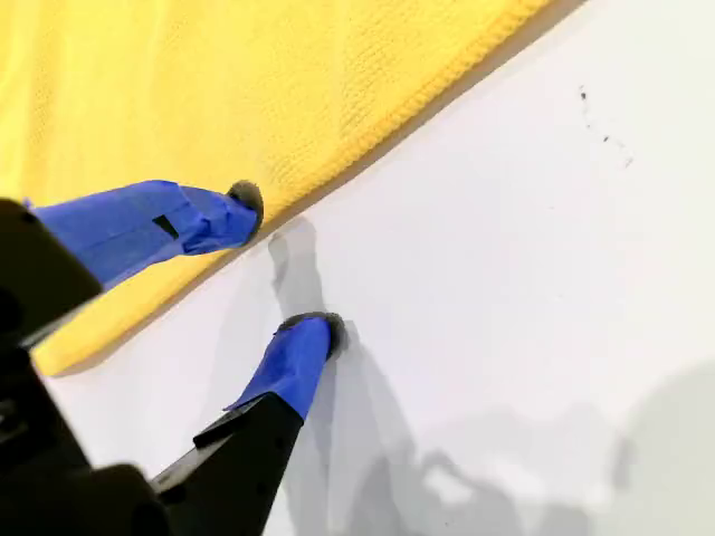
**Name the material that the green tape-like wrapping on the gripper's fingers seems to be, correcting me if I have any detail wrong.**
The tape-like wrapping is blue, not green.

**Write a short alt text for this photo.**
Robot gripper over a cloth on a white surface

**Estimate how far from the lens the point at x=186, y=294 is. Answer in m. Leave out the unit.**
0.191

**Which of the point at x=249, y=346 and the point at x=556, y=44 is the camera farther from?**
point at x=249, y=346

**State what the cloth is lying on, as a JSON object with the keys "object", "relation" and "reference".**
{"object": "cloth", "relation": "on", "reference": "white surface"}

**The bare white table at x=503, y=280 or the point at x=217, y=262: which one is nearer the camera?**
bare white table at x=503, y=280

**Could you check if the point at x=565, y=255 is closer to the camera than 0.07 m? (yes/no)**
No.

